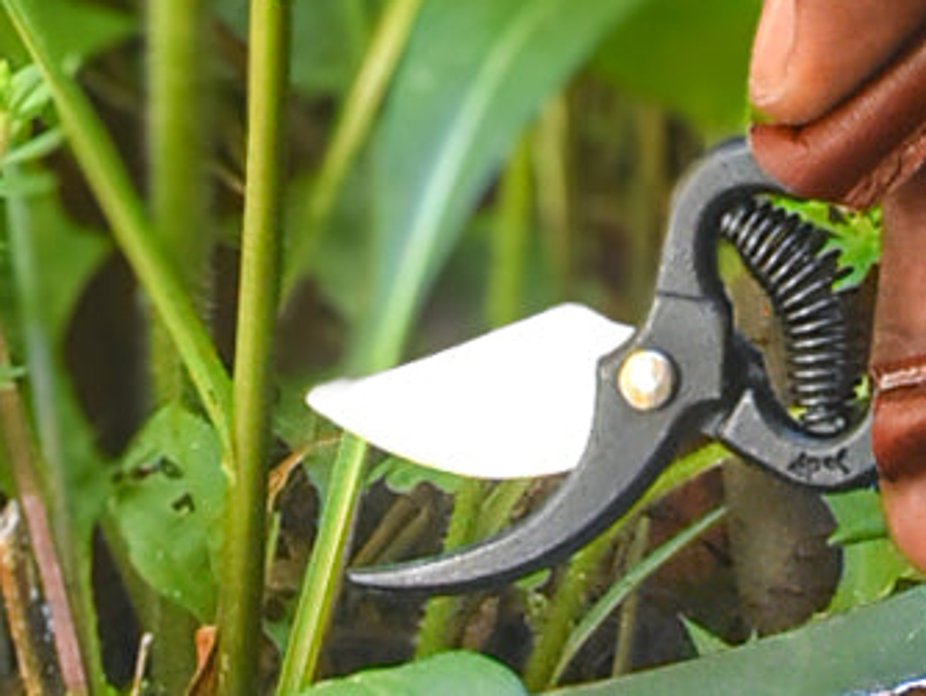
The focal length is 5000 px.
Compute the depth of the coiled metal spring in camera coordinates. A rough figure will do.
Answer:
0.55 metres
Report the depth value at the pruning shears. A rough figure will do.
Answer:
0.56 metres
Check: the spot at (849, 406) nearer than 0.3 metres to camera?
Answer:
no
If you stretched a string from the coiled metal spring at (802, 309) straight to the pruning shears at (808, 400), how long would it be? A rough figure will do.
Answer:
0.01 metres
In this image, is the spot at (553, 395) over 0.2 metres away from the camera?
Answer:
yes
